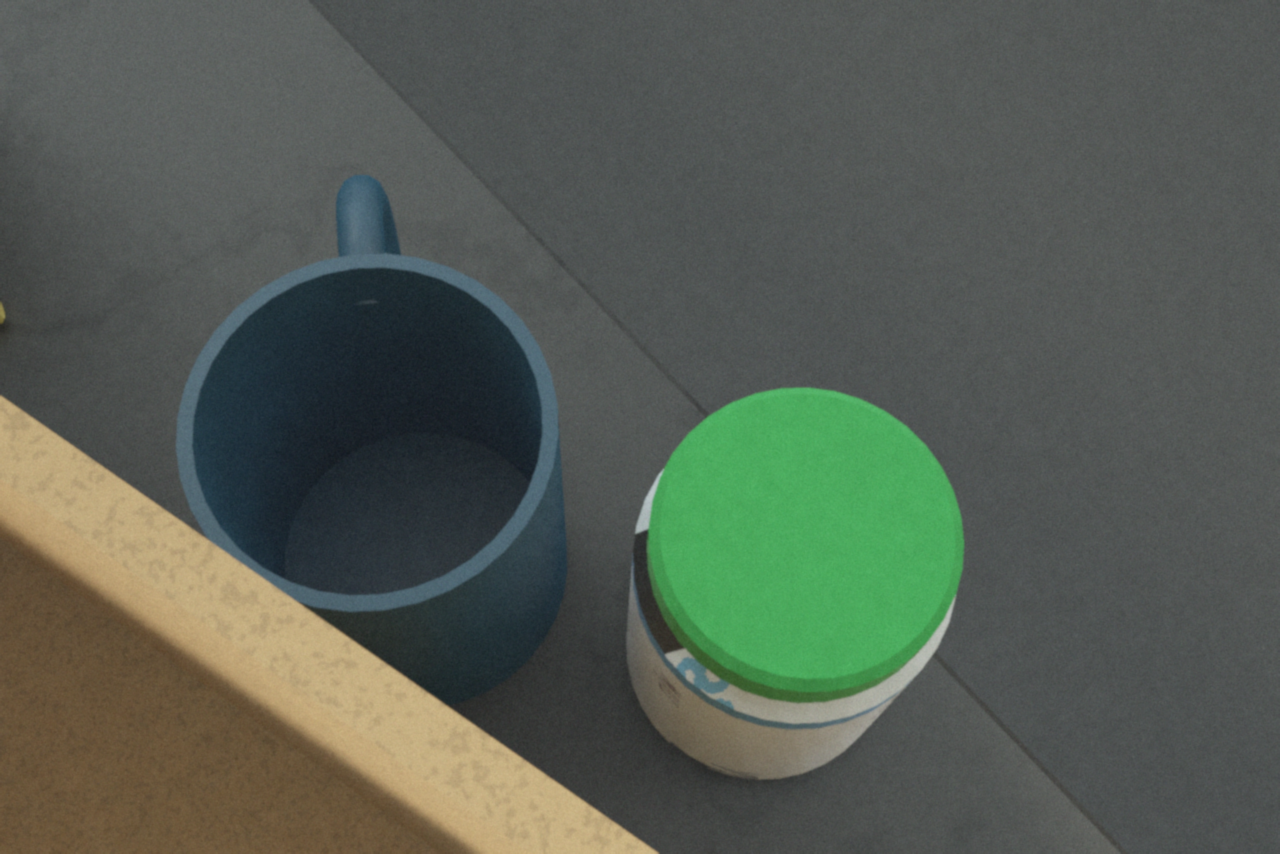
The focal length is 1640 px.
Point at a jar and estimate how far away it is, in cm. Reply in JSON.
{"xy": [788, 580], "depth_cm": 29.7}
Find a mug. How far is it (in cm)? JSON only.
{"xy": [386, 456], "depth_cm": 40.8}
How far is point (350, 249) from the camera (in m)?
0.34
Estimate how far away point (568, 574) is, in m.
0.40
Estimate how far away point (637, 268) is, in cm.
135.4
